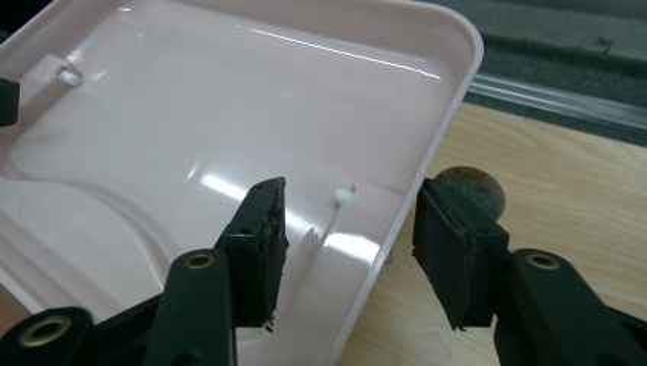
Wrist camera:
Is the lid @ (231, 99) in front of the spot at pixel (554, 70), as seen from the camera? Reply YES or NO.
YES
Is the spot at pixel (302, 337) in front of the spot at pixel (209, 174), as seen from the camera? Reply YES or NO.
YES
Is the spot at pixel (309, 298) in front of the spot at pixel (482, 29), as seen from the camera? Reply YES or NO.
YES
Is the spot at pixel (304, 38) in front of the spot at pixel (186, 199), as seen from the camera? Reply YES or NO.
NO
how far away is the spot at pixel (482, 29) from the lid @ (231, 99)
approximately 1287 millimeters
